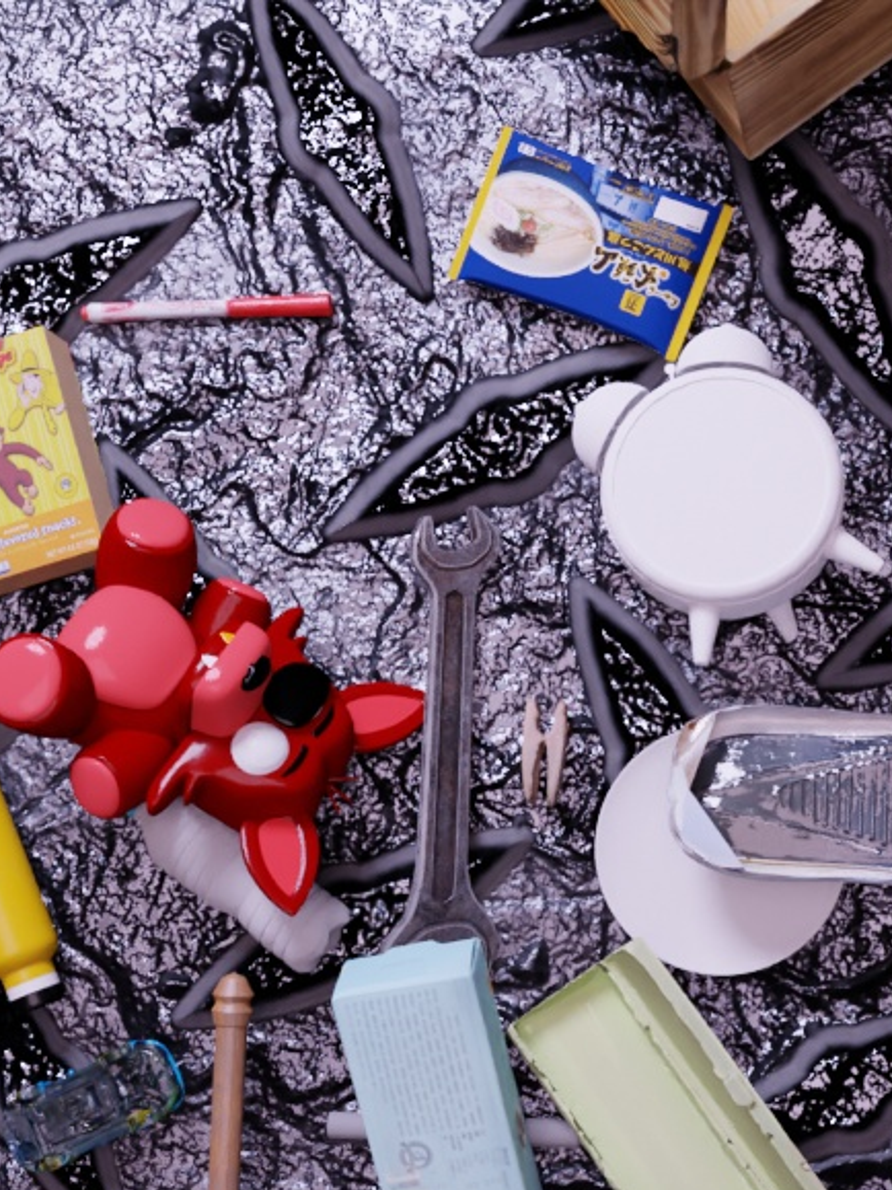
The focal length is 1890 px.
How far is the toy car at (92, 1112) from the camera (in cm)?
103.6
